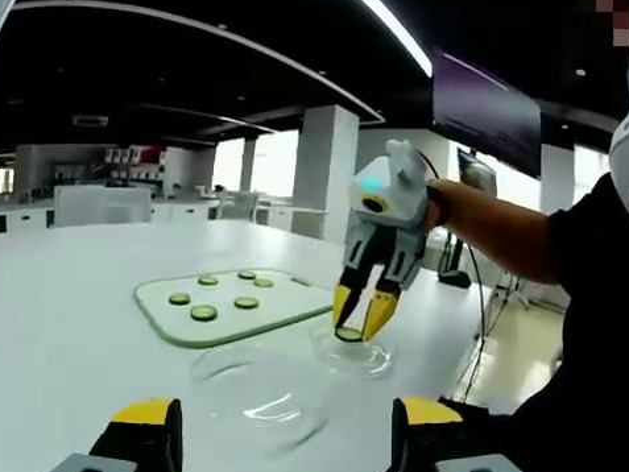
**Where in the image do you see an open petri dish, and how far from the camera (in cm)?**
(351, 355), 27.9 cm

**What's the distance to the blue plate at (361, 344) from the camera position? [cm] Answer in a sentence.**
I can't find the blue plate in this picture.

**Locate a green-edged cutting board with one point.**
(224, 306)

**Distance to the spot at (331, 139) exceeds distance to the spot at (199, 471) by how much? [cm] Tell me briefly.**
Looks like 444.9 cm.

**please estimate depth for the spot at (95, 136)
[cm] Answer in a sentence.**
It's about 428.2 cm away.

